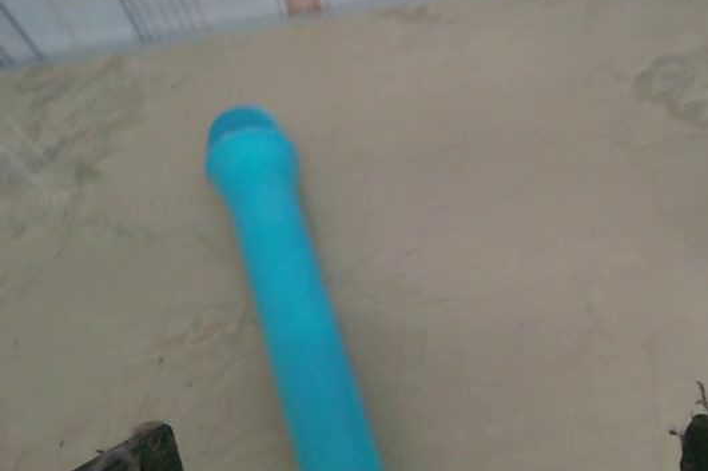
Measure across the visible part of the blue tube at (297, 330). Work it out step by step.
Actual size ≈ 3.2 cm
Opposite edges: (265, 341), (335, 319)
Apparent size = sqrt((335 - 265)^2 + (341 - 319)^2) = 73 px
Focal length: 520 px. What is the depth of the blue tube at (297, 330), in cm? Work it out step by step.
Depth = focal length * actual size / apparent size = 520 * 3.2 / 73 = 22.8 cm
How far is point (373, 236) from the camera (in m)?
0.29
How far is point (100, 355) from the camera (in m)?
0.26
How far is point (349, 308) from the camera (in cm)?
26.3
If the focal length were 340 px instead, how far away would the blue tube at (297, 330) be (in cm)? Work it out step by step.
Depth = focal length * actual size / apparent size = 340 * 3.2 / 73 = 14.9 cm
